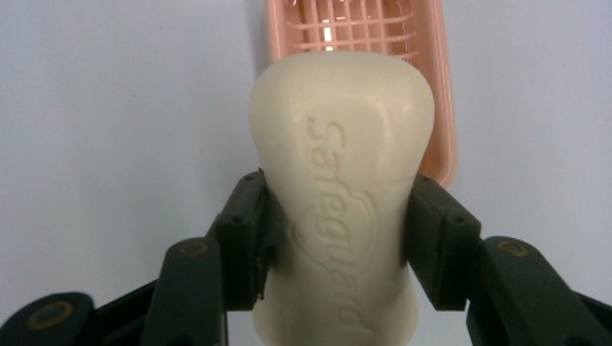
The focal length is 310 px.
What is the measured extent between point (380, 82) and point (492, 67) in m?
0.150

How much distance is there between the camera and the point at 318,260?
0.271 ft

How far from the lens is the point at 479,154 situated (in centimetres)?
19.0

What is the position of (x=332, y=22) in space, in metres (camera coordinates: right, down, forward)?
(0.014, -0.077, 0.159)

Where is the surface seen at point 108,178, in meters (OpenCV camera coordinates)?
(-0.103, 0.003, 0.164)

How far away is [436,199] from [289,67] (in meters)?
0.051

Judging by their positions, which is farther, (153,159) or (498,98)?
(498,98)

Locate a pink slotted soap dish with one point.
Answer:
(438, 92)

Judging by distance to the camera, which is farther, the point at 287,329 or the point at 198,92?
the point at 198,92

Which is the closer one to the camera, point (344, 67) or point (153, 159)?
point (344, 67)

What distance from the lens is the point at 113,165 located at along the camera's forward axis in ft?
0.538

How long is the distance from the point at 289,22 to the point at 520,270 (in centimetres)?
13.8

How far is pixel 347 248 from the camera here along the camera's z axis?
0.082 m

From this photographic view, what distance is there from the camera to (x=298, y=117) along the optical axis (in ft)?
0.253

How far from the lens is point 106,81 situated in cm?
16.0

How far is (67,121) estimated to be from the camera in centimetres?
15.9

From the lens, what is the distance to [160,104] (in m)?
0.164

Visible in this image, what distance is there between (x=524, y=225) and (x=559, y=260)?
0.036m

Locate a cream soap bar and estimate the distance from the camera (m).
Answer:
[345,195], 0.079 m
